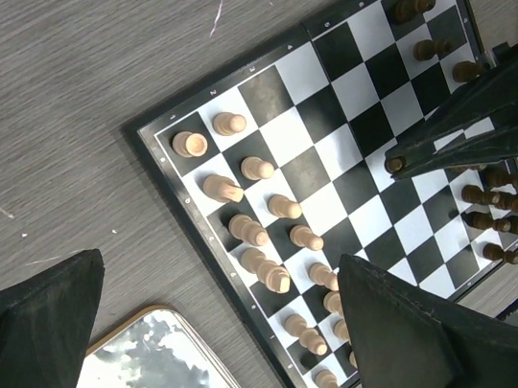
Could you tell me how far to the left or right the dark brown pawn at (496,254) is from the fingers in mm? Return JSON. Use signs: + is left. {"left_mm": -245}
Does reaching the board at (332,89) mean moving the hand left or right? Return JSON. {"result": "right"}
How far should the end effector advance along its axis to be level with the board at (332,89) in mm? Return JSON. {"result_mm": 176}
